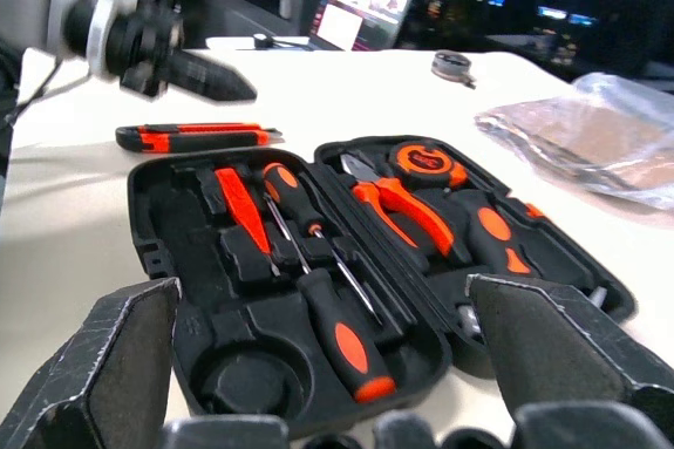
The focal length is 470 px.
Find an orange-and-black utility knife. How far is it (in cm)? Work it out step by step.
Location: (199, 138)
Edges: (116, 140), (280, 136)
Size in pixels = √((280 − 116)² + (140 − 136)²) = 164 px
Physical size ≈ 15.3 cm
Depth = focal length × physical size / size in pixels = 470 × 15.3 / 164 = 43.8 cm
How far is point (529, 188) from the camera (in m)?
0.449
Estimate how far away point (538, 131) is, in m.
0.482
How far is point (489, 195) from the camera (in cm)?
36.7
